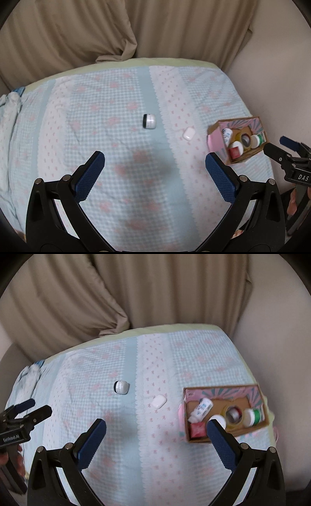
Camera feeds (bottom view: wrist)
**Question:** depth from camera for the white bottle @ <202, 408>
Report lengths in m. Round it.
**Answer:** 0.37

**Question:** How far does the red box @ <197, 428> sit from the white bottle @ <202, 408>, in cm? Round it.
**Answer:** 10

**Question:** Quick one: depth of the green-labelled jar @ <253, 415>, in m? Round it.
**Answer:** 0.30

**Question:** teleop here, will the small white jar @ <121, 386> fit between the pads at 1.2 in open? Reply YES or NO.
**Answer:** NO

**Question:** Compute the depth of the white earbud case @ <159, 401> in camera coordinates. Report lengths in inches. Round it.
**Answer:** 18

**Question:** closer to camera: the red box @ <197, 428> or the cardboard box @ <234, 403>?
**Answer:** red box

